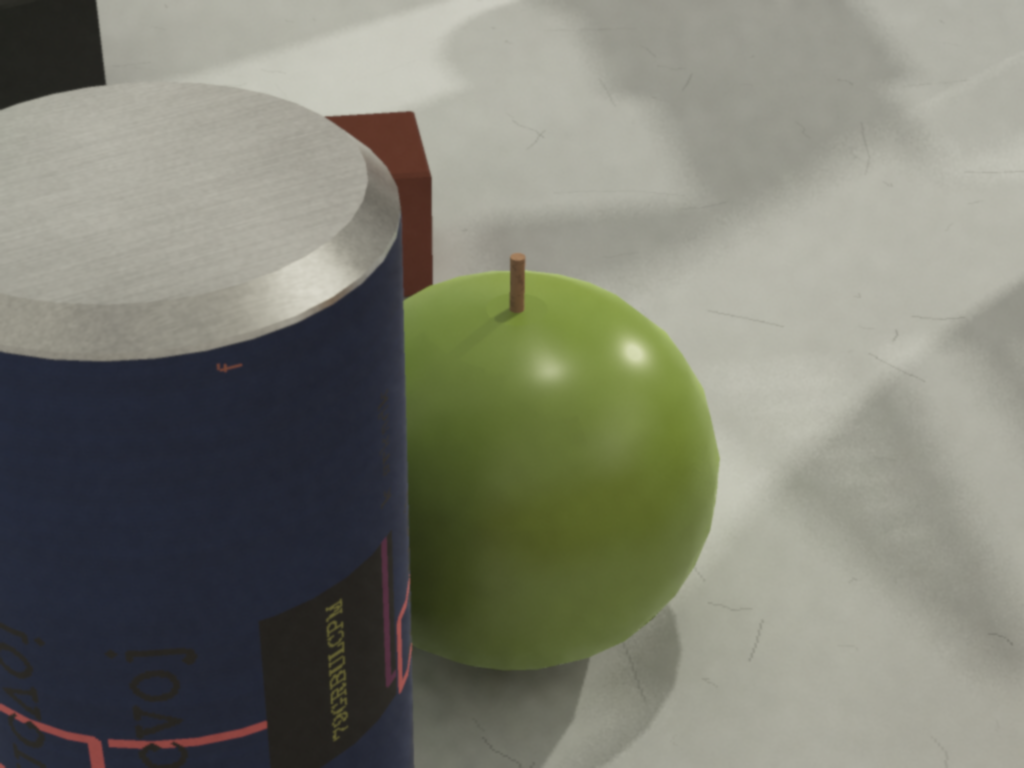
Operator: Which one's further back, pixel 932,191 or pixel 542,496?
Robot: Looks like pixel 932,191.
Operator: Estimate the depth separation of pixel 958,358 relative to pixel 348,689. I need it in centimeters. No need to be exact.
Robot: Estimated 17 cm.
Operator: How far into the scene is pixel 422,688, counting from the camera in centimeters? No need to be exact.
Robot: Estimated at 34 cm.
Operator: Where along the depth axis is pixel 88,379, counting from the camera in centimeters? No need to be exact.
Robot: The camera is 22 cm from pixel 88,379.
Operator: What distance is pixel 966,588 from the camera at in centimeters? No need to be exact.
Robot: Depth: 37 cm.
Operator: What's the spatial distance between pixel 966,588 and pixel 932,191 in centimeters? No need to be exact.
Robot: 16 cm or so.
